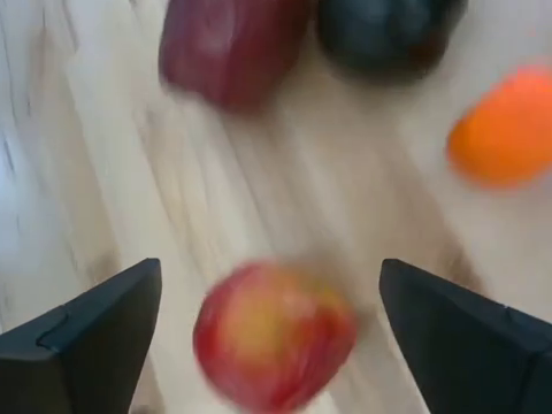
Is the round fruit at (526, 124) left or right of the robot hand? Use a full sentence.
Aligning the TCP with the round fruit at (526, 124) requires a shift to the right.

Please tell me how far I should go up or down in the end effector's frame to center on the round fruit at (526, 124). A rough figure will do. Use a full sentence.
The up/down offset of the round fruit at (526, 124) from the tool axis, in the gripper's own frame, is 4 cm up.

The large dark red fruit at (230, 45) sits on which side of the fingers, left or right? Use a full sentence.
Measured against the claw, the large dark red fruit at (230, 45) lies left.

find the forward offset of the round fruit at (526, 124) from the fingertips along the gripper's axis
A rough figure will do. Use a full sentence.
In the gripper's forward direction, the gap from the tips to the round fruit at (526, 124) measures 2 cm.

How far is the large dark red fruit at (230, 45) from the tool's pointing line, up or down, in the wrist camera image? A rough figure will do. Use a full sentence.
In the tool frame, the large dark red fruit at (230, 45)'s up/down displacement from the approach line is 7 cm up.

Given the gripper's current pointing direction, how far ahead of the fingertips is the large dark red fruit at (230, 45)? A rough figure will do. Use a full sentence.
The forward offset of the large dark red fruit at (230, 45) from the gripper's fingertips along the gripper's axis is 7 cm.

